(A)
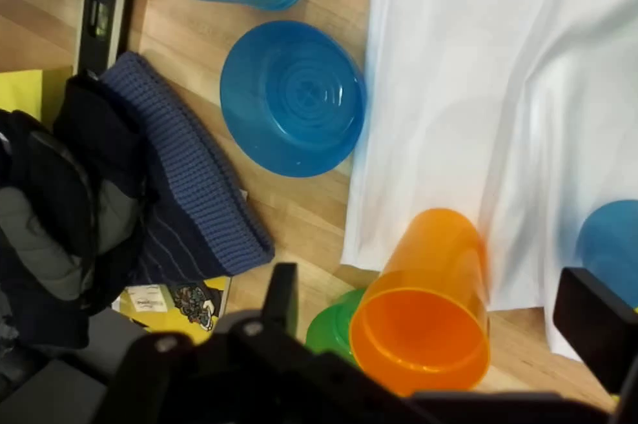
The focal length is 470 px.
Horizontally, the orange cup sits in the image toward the right.
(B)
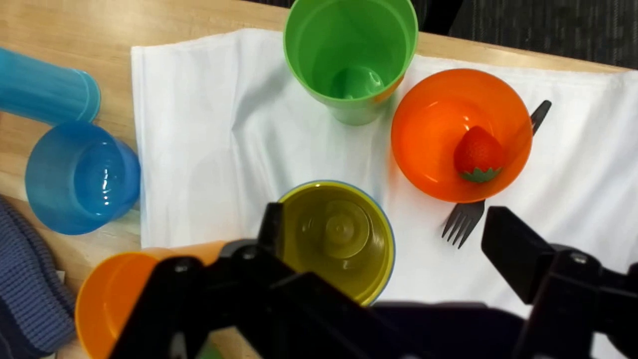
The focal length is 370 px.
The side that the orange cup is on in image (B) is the left.
